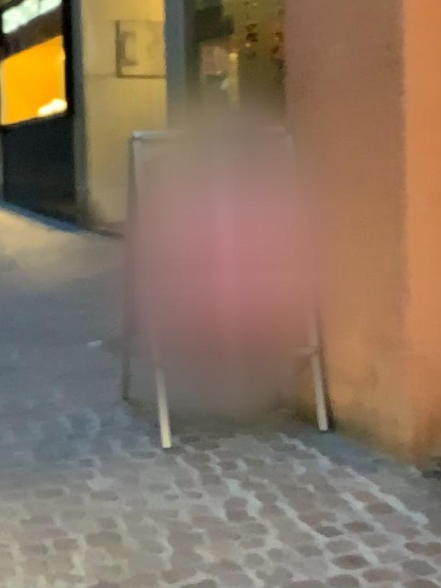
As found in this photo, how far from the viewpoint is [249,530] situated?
3.42 metres

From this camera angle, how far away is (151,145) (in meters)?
4.35

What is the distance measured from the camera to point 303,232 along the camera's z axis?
4.33m

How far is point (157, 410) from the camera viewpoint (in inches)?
167

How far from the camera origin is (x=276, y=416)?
14.7ft

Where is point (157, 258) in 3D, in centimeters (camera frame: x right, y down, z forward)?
(-24, -13, 432)

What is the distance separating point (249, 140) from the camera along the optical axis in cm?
440

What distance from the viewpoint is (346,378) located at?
4.19 meters

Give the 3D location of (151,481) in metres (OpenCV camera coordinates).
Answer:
(-0.22, 0.61, 3.82)

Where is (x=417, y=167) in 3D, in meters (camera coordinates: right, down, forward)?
(0.67, -0.43, 3.93)

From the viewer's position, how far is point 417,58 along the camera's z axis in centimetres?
389

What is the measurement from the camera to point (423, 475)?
3847mm
